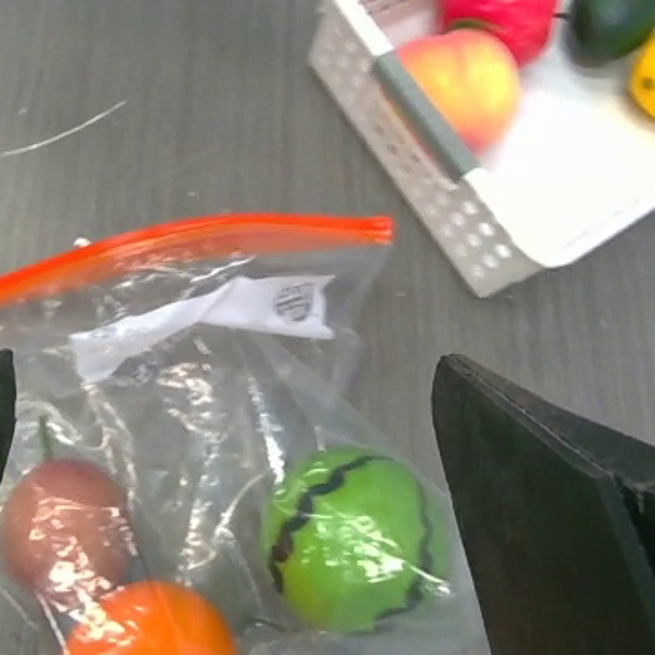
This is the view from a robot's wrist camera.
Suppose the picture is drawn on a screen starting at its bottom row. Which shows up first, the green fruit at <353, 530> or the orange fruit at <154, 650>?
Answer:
the orange fruit
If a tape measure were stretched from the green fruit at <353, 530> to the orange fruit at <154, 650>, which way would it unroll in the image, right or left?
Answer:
left
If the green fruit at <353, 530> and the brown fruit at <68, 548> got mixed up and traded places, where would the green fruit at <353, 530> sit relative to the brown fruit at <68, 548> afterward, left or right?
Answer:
left
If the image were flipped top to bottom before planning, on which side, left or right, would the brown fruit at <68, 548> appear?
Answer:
left
